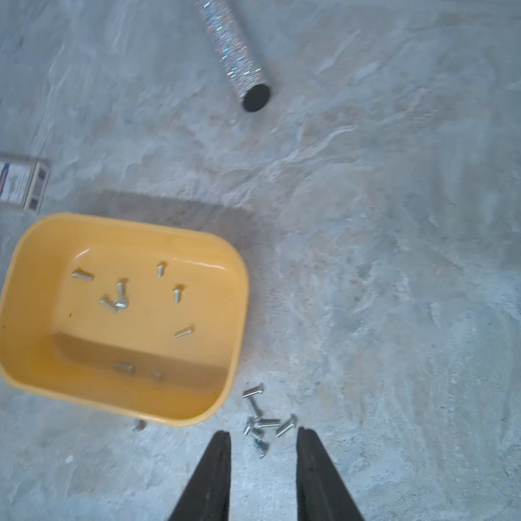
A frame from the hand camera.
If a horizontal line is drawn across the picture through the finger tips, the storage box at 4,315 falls above it.
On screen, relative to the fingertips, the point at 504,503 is lower.
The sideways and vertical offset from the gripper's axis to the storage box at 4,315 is 27.9 centimetres to the left and 8.6 centimetres down.
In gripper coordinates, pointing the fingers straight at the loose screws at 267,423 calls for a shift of 0.3 centimetres to the right and 18.0 centimetres down.
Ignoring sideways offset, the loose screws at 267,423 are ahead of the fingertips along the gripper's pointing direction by 15.0 centimetres.
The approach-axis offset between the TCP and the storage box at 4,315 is 19.7 centimetres.
